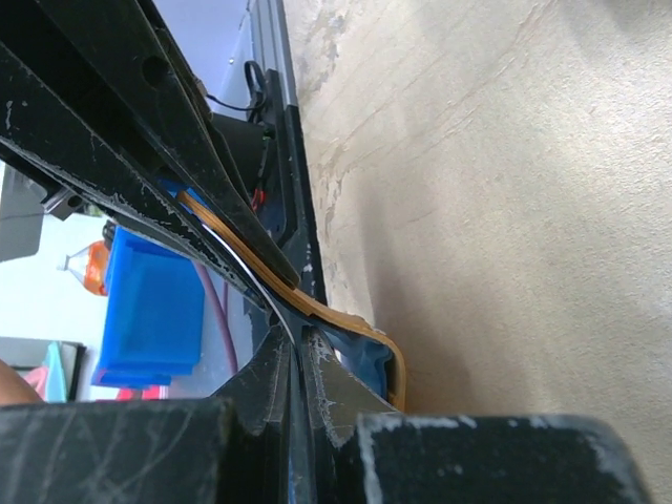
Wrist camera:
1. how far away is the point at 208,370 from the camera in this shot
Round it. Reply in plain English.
It's about 20 inches away.
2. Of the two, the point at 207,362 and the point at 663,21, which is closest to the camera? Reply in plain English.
The point at 663,21 is nearer the lens.
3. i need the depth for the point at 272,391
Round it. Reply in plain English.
I'd say 3 inches.
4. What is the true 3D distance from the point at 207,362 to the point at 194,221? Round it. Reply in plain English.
Somewhere around 16 inches.
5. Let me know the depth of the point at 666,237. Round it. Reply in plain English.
Its depth is about 5 inches.
